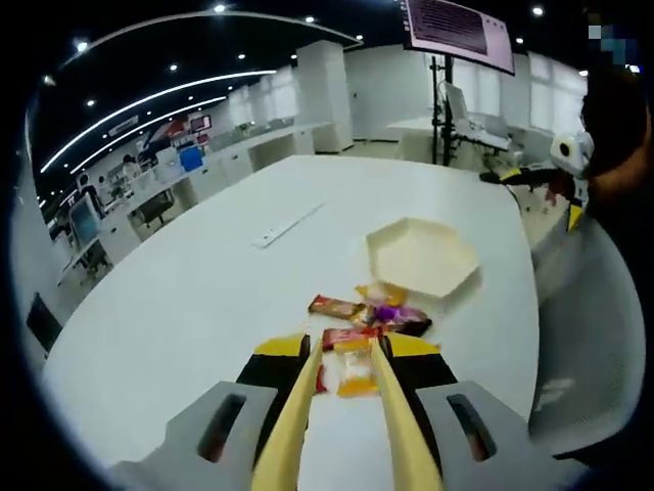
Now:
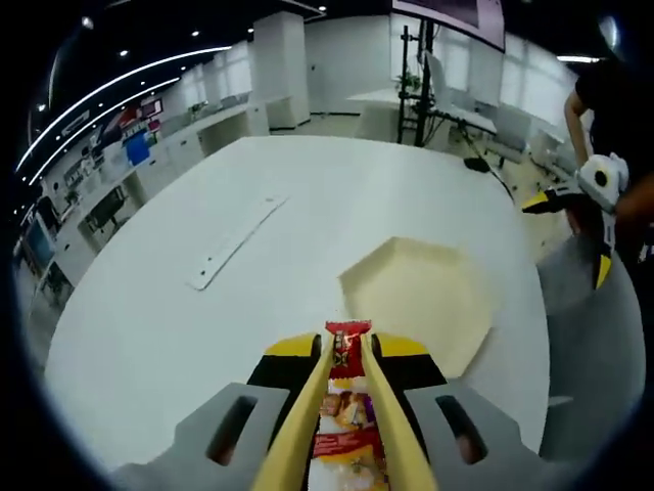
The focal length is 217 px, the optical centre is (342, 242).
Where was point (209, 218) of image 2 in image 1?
[270, 208]
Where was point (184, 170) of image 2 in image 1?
[234, 182]
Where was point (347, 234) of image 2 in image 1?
[376, 220]
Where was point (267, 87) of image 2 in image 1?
[312, 112]
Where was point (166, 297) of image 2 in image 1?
[230, 254]
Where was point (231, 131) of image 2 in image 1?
[279, 151]
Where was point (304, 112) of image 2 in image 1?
[347, 137]
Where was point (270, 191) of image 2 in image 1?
[319, 193]
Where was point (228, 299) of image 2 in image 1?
[284, 253]
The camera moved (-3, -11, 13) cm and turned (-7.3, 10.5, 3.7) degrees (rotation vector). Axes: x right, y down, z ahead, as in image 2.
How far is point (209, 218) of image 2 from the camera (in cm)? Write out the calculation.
Match in image 1: (270, 208)
Lens distortion: too large to triangulate
Estimated depth ≈ 45.4 cm
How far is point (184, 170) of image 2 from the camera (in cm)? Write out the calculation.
Match in image 1: (234, 182)
Lens distortion: too large to triangulate
Estimated depth ≈ 170.9 cm
